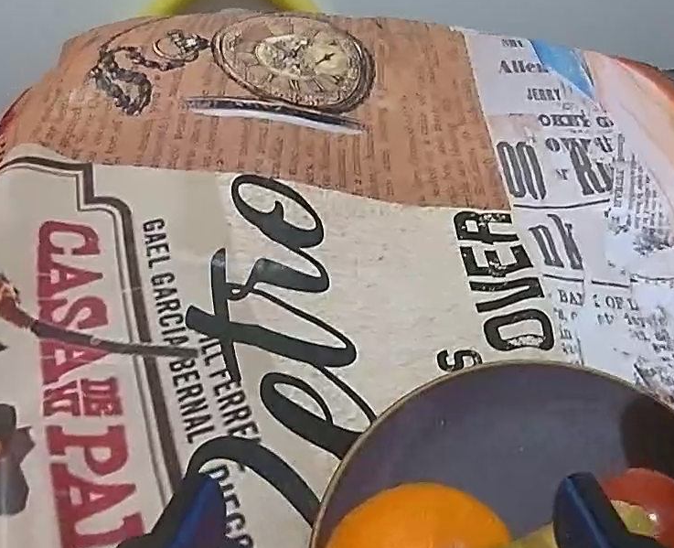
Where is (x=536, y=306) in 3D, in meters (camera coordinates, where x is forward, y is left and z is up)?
(0.301, -0.111, -0.017)

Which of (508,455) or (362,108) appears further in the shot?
(362,108)

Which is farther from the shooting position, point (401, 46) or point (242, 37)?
point (401, 46)

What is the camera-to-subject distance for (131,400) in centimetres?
24.4

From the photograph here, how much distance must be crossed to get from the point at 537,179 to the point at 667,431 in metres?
0.22

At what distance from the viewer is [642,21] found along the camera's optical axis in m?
1.18

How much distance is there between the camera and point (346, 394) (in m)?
0.26

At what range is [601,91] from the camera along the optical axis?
1.442 ft

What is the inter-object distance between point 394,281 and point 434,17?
1.04m

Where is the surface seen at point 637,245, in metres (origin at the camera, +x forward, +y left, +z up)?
(0.349, -0.206, 0.024)

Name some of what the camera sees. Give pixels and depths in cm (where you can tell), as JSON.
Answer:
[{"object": "cloth", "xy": [298, 257], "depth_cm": 32.1}, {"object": "red fruit", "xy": [650, 505]}, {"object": "dark purple plate", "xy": [482, 386], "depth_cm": 23.4}]

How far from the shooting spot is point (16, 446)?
201 millimetres

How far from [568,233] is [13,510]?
0.35m

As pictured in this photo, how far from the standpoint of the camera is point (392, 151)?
0.39 m

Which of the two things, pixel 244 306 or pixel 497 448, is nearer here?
pixel 497 448

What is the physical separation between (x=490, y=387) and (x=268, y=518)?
0.11m

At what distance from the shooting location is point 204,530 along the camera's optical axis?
99 millimetres

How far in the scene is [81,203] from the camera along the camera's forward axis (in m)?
0.31
